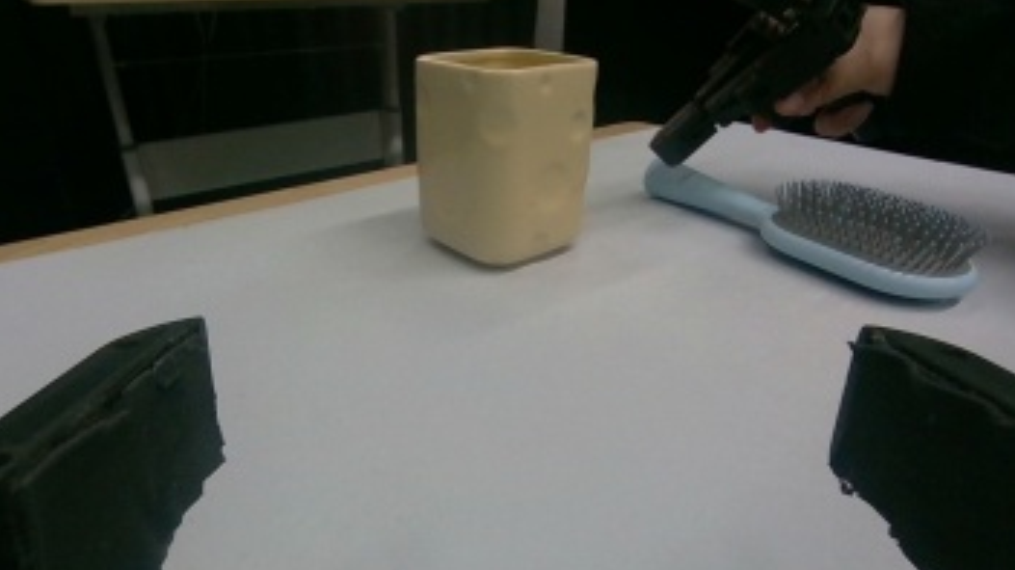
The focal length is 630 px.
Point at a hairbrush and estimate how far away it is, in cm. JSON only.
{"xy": [897, 244], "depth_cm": 34.7}
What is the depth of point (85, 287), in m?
0.352
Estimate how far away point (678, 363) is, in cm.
28.5
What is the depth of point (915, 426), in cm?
7.6
